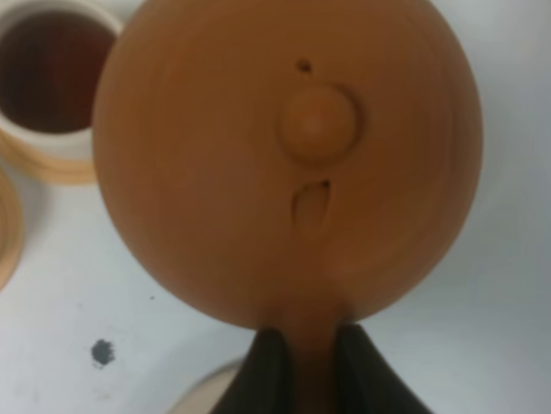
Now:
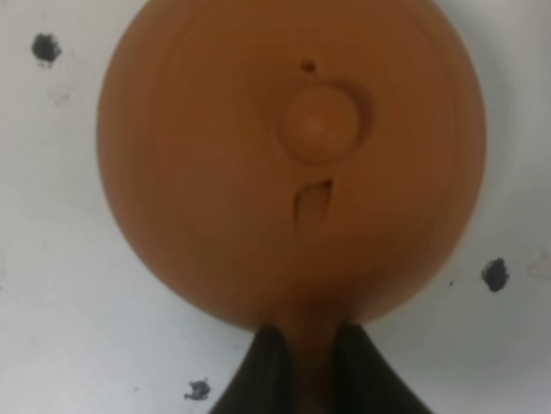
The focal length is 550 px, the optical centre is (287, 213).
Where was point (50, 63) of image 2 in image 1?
[101, 364]
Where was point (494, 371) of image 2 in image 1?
out of view
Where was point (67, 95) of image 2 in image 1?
[105, 394]
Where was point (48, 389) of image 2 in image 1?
out of view
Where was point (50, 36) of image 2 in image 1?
[109, 344]
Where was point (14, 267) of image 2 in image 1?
out of view
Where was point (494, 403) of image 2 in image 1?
out of view
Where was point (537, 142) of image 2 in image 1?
out of view
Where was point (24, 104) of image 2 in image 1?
[70, 391]
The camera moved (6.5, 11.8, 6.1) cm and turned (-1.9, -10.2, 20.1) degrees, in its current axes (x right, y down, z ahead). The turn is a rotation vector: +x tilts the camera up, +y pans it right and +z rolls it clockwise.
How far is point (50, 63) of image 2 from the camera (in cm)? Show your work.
Match in image 1: (101, 364)
Lens distortion: small
Without the rotation = (101, 364) rotated by (1.9, 10.2, -20.1) degrees = (261, 376)
Disparity in y = 376 - 63 = 313 px
Pixels from centre = 376 - 213 = 163 px
Depth = (focal length * move down - pixels from centre * move ahead) / disparity = (550 * 11.8 - 163 * 6.1) / 313 = (6490 - 994.3) / 313 = 5495.7 / 313 = 17.6 cm
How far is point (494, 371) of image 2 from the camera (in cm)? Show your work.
Match in image 1: out of view, so can't triangulate
Estimated depth ~ 16.9 cm
